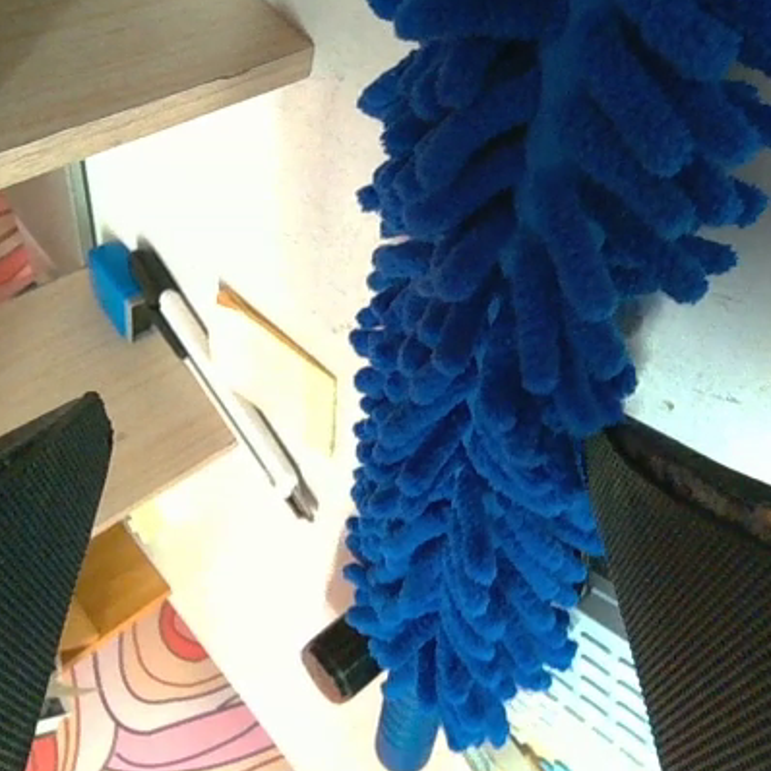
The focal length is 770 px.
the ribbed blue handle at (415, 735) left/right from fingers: 0.024 m right.
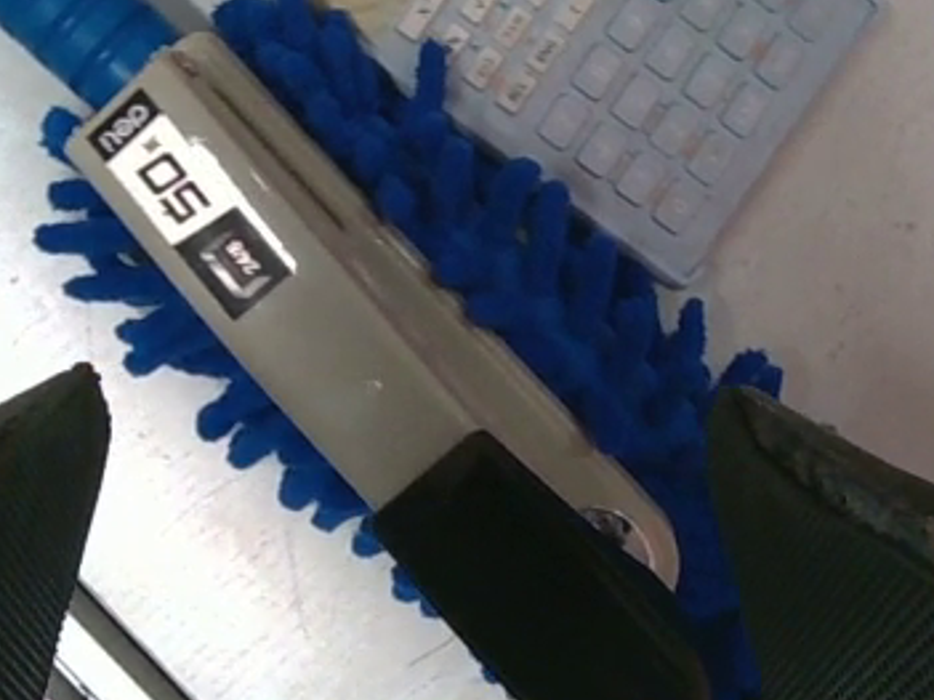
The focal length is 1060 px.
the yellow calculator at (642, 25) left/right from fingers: 0.049 m right.
